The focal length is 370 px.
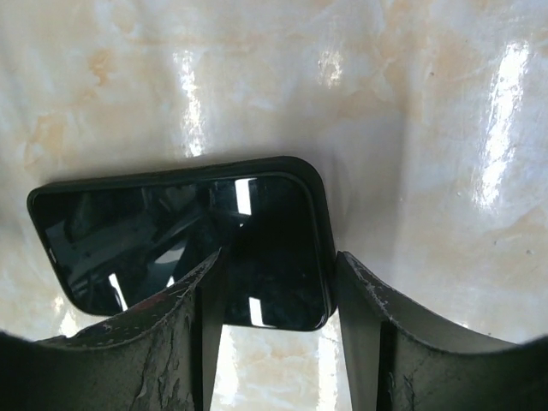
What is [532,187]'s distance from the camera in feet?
0.417

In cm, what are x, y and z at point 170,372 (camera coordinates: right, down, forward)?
(-2.1, 3.4, 7.5)

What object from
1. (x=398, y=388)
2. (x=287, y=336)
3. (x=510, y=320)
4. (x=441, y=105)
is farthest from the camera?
(x=287, y=336)

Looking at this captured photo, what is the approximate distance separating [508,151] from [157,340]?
126mm

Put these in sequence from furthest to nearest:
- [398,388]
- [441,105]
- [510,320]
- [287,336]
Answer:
[287,336] → [510,320] → [441,105] → [398,388]

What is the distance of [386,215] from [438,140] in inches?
1.37

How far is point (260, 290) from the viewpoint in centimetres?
17.0

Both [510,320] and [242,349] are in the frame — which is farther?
[242,349]

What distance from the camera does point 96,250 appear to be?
7.40 inches

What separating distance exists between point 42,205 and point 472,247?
0.198 metres

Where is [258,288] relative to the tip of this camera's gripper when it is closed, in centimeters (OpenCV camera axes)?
(-1.0, 1.7, 2.1)

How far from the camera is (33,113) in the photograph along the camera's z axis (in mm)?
180

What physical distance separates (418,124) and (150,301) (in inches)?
4.14

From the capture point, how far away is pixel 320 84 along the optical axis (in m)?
0.135

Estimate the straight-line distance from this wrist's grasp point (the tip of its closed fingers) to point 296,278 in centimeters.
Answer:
1.8

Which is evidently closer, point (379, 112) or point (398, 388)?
point (398, 388)

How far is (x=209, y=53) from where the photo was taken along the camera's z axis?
5.64 inches

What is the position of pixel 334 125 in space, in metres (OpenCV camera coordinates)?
(0.023, -0.030, 0.140)

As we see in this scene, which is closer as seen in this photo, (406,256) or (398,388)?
(398,388)

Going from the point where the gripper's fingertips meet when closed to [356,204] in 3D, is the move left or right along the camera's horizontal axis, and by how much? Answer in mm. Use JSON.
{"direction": "right", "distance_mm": 30}

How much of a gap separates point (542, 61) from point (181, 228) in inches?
5.87

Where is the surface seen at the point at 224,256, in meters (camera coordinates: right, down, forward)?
(-0.018, 0.019, 0.141)

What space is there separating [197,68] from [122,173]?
2.52 inches

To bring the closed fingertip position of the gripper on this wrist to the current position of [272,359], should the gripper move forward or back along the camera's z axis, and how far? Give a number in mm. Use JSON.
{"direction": "forward", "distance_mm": 47}

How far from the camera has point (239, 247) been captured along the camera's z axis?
0.164 meters

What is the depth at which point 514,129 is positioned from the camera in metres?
0.122

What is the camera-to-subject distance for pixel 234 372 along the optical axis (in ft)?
0.684
